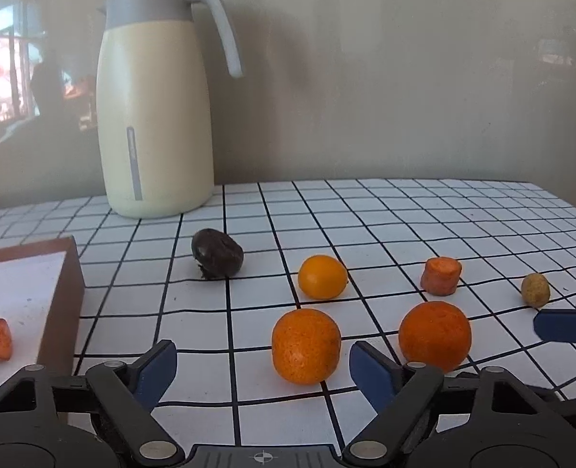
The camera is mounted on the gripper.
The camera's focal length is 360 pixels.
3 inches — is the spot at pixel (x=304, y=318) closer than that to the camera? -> nope
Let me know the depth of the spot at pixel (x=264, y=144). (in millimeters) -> roughly 509 millimeters
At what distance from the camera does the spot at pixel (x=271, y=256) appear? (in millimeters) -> roughly 307 millimeters
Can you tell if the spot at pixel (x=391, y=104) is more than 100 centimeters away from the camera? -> nope
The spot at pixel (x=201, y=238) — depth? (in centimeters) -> roughly 26.1 centimeters
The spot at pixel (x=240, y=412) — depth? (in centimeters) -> roughly 16.1 centimeters
